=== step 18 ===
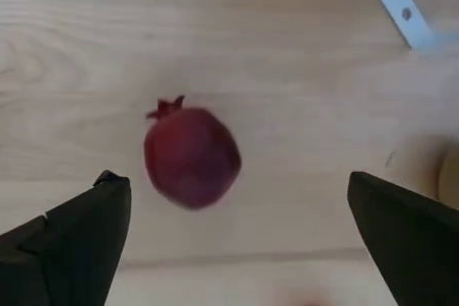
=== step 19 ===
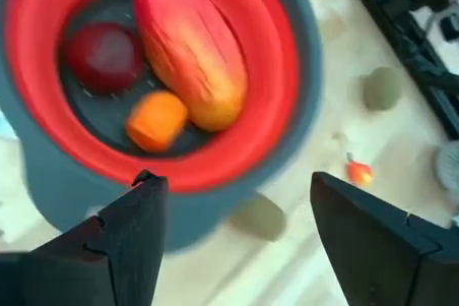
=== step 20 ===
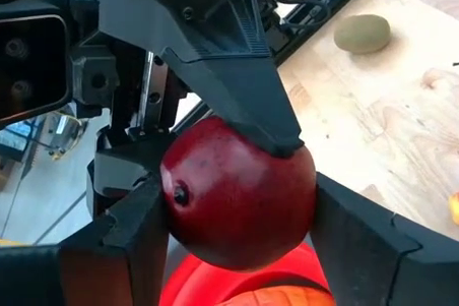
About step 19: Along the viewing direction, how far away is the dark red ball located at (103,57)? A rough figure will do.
21 cm

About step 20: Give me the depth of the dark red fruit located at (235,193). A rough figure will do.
8 cm

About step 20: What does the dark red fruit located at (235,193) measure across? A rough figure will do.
4 cm

